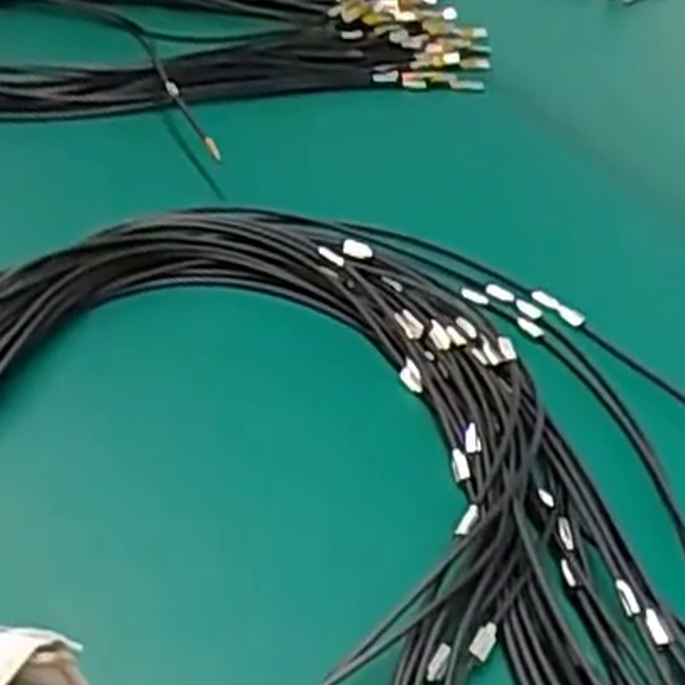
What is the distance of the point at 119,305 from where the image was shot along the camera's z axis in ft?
2.039

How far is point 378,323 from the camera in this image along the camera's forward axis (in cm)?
62.2

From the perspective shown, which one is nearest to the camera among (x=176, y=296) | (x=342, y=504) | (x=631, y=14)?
(x=342, y=504)

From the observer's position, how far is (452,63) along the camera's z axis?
0.917m

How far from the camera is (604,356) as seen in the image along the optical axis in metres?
0.616

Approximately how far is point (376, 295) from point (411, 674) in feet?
0.848

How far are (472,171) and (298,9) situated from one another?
0.643ft

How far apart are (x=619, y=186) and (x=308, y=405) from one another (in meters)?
0.390

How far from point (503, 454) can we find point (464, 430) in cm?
3.5

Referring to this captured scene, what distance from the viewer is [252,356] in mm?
622

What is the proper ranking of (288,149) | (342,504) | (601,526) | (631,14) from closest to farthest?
(601,526) < (342,504) < (288,149) < (631,14)

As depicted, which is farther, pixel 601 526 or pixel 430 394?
pixel 430 394

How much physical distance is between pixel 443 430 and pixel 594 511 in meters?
0.090

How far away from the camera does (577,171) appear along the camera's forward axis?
2.925 feet

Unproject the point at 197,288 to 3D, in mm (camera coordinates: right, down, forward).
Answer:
(-83, -31, 639)

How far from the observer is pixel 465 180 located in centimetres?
95.4

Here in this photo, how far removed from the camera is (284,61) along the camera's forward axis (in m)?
0.897

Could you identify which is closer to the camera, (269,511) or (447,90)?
(269,511)

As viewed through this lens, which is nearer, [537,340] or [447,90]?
[537,340]

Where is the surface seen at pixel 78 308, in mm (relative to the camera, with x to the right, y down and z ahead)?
(-147, -19, 622)

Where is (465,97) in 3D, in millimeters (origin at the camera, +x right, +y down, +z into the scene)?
(96, -191, 896)

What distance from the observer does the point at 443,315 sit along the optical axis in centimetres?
61.3

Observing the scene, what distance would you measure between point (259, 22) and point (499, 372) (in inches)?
19.10
